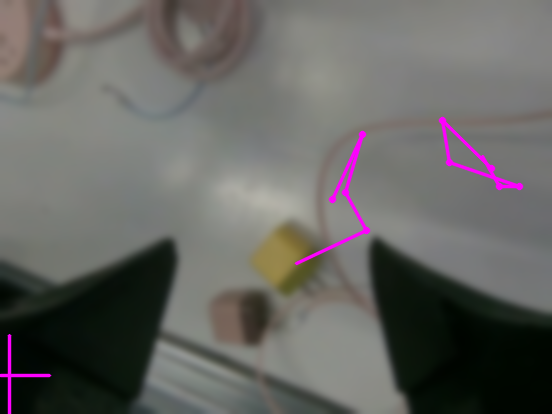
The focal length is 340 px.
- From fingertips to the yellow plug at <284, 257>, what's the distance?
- about 4.7 inches
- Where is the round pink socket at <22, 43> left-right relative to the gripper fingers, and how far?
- left 8.9 inches
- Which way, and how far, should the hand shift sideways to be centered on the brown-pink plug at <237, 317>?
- left 1.3 inches
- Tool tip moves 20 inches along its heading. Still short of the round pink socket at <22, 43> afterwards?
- no
